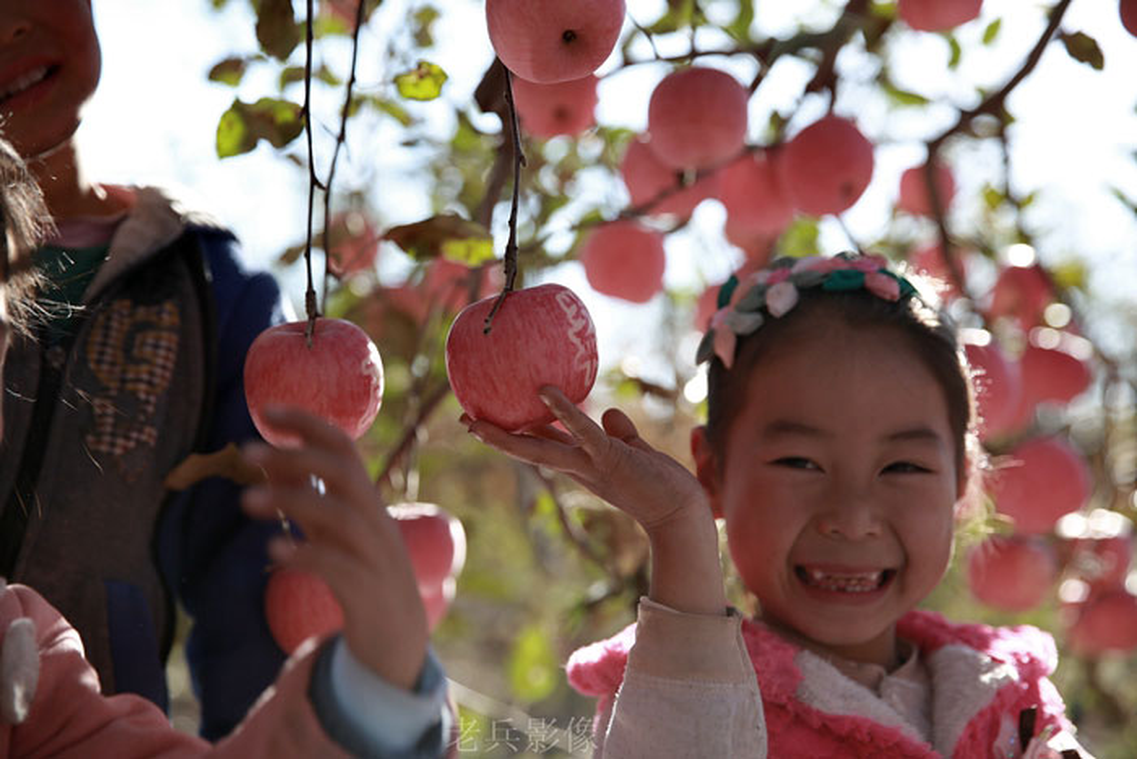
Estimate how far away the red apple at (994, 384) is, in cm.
142.1
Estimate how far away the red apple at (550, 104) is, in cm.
123.1
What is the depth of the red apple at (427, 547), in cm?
134.4
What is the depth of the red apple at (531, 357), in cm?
79.1
